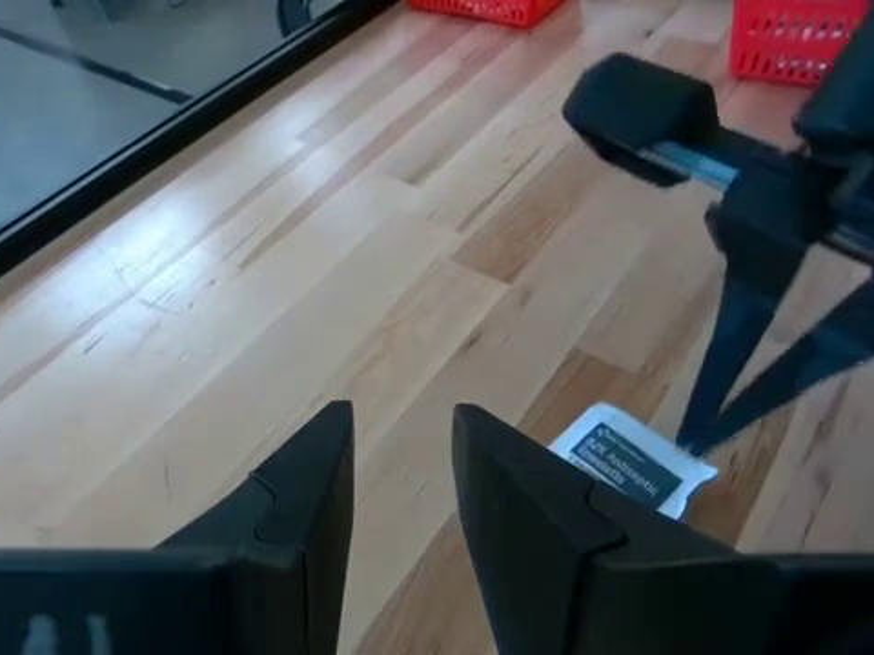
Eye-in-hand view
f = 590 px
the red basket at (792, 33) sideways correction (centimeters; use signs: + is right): 26
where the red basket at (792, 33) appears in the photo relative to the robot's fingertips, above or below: above
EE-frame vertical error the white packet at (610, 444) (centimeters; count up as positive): -5
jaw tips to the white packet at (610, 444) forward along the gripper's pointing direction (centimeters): 8
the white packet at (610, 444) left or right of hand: right
